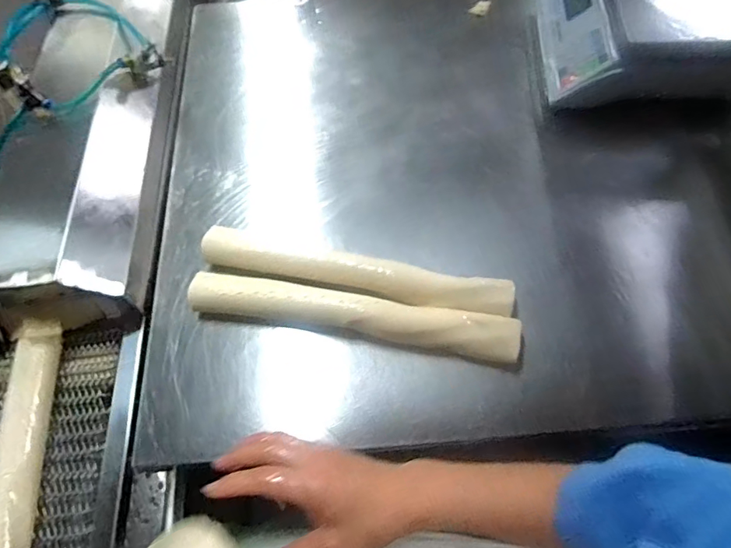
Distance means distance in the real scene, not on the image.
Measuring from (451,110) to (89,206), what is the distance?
0.522 m

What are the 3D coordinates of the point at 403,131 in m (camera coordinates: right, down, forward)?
(0.057, -0.214, 0.733)

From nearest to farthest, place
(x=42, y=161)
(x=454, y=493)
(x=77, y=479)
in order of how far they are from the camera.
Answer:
(x=454, y=493), (x=77, y=479), (x=42, y=161)

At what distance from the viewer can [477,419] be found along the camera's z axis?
1.787ft

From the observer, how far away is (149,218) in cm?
64.0

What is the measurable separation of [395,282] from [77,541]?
0.432m

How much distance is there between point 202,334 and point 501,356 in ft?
1.152

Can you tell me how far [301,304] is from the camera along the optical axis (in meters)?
0.565

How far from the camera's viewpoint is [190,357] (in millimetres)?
577

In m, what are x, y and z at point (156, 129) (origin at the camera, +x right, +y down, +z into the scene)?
(-0.297, -0.205, 0.691)

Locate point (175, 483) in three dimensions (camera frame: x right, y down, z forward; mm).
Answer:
(-235, 260, 604)

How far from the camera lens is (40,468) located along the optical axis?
523 millimetres

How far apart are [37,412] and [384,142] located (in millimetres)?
554

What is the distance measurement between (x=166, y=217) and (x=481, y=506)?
1.734ft

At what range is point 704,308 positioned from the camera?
0.779 metres

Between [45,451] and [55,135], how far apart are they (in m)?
0.390

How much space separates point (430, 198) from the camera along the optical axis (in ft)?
2.236

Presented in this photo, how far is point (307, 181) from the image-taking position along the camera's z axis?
70.3 centimetres

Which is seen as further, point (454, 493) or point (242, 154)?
point (242, 154)

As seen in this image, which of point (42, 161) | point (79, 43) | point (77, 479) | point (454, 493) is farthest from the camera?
point (79, 43)

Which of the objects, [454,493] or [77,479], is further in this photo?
[77,479]

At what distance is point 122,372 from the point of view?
575 millimetres

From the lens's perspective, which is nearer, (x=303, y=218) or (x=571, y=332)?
(x=571, y=332)
